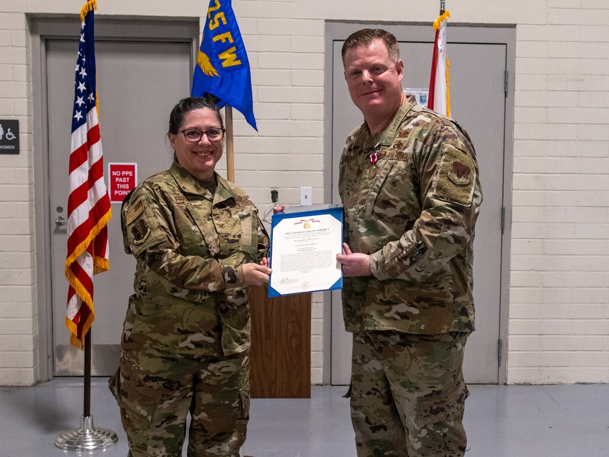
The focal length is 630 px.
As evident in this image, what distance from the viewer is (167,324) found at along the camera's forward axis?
2.13 metres

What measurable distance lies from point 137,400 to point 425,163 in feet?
4.10

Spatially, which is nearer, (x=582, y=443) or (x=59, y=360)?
(x=582, y=443)

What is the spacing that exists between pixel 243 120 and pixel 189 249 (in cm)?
193

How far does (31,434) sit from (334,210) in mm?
2208

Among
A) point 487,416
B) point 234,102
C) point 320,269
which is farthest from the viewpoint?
point 487,416

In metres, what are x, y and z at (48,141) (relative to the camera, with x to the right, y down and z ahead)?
(-1.64, -0.56, 4.02)

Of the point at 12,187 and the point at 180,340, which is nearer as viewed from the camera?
the point at 180,340

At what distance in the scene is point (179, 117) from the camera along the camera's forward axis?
86.5 inches

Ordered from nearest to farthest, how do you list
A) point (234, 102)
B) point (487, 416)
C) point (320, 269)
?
point (320, 269) < point (234, 102) < point (487, 416)

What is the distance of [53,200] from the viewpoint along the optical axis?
4068mm

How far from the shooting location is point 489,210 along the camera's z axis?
13.3ft

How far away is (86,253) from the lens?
321cm

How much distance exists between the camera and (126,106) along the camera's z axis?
4.03m

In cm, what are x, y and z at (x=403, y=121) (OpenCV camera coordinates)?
(33, -36, 209)

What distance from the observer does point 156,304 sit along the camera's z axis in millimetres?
2161

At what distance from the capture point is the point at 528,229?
13.2 ft

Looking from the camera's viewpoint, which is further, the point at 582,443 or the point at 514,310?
the point at 514,310

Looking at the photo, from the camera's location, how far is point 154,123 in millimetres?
4052

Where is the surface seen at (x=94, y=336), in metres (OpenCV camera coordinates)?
(-1.38, 0.71, 4.13)

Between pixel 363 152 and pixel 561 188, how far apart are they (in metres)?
2.35

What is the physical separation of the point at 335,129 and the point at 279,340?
1367 mm

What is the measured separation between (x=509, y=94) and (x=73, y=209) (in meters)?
2.70
